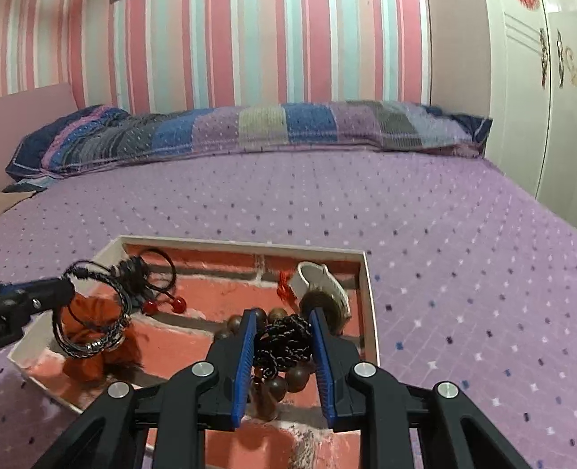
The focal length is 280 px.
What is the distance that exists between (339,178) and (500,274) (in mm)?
417

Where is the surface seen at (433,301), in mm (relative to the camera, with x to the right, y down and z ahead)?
(160, 72, 269)

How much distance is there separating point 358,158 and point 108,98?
1.630 meters

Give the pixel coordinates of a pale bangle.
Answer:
[316, 278]

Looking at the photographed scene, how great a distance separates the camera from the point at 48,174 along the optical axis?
0.898m

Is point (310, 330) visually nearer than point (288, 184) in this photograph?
Yes

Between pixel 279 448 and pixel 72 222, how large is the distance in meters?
0.617

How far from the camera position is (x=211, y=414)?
57 mm

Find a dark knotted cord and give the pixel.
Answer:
(284, 341)

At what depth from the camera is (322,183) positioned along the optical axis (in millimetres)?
601

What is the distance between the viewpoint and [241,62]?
1309 millimetres

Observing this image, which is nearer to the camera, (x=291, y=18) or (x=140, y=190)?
(x=140, y=190)

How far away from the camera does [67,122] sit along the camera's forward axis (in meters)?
1.076

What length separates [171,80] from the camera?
4.425 feet

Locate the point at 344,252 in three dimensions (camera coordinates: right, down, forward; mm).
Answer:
(63, 20, 307)

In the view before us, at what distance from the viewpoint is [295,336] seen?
0.110m

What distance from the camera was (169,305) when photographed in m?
0.275

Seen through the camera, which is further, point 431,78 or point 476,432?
point 431,78

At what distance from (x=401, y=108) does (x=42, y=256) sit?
1360mm
